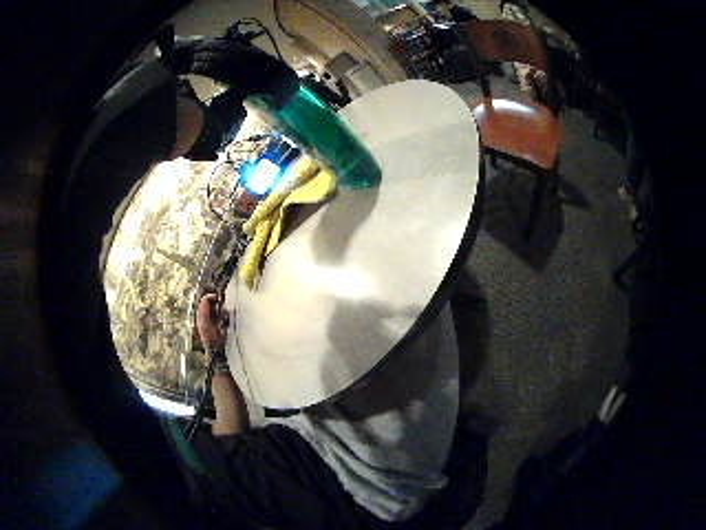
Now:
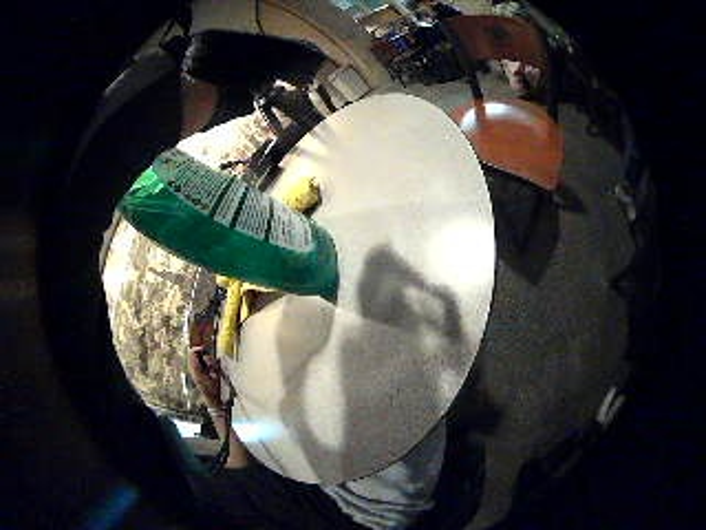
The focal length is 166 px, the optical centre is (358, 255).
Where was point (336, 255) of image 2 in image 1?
[372, 164]
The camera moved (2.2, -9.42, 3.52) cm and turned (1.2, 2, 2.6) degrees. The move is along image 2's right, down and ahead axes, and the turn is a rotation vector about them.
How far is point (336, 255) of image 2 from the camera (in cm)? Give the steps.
In image 1: (372, 164)
Lens distortion: too large to triangulate
Depth by eye ≈ 13.1 cm
